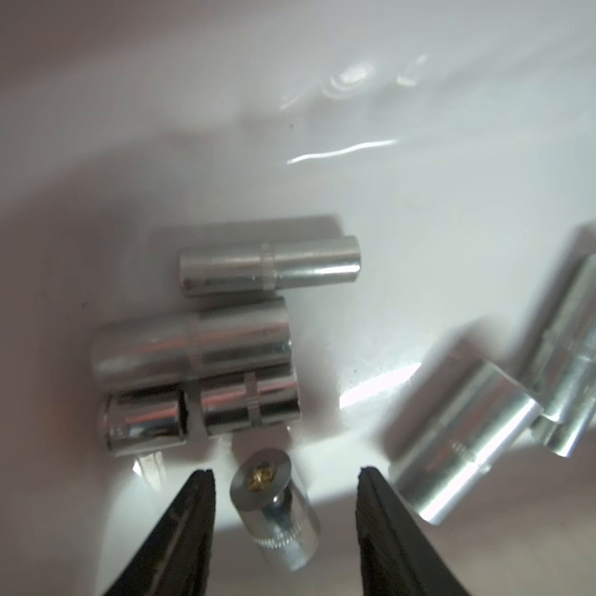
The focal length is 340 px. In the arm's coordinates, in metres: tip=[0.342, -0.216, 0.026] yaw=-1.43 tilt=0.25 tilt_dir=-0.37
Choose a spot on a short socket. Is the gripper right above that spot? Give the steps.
Short socket: at (269, 499)
Going straight down, the gripper lands at: (284, 484)
Offset right in the image ≈ -0.004 m
Offset up in the image ≈ -0.002 m
Image right, in the arm's axes = (cos(yaw), sin(yaw)) = (cos(-1.43), sin(-1.43)) = (0.140, -0.990)
Image up, in the arm's axes = (-sin(yaw), cos(yaw)) = (0.990, 0.140)
Move = offset right × image right + offset up × image up = -0.004 × (0.140, -0.990) + (-0.002) × (0.990, 0.140) = (-0.003, 0.004) m
New position = tip + move = (0.342, -0.216) + (-0.003, 0.004) = (0.339, -0.212) m
Length of the move = √((-0.003)² + 0.004²) = 0.005 m
Lined up (within 0.02 m)? 0.005 < 0.02, so yes
